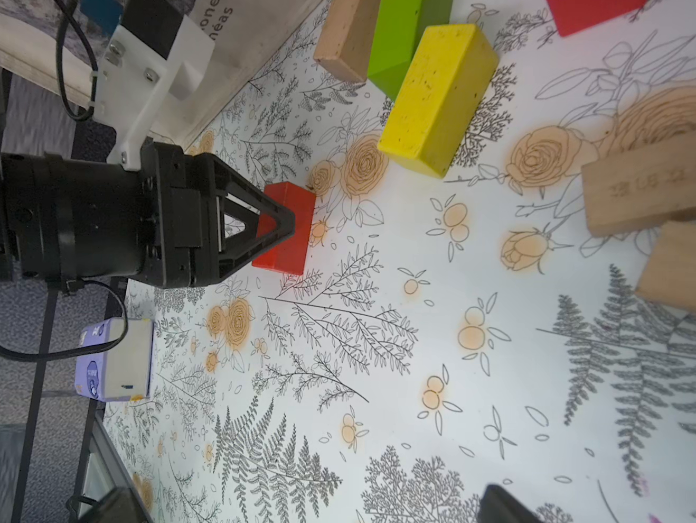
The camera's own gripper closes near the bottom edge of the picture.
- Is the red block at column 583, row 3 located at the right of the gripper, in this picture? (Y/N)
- Y.
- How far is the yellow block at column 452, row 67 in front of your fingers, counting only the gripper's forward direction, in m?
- I'd say 0.135 m.
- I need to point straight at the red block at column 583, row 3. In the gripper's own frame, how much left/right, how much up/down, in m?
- In the gripper's frame, pointing the fingers straight at the red block at column 583, row 3 calls for a shift of 0.113 m to the right and 0.125 m up.
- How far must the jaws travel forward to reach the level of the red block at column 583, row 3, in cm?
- 11.8 cm along the approach axis.
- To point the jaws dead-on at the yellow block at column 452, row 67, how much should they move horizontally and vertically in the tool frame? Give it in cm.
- Move 7.0 cm to the right and 10.6 cm up.
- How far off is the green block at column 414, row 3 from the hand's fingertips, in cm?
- About 22.9 cm.
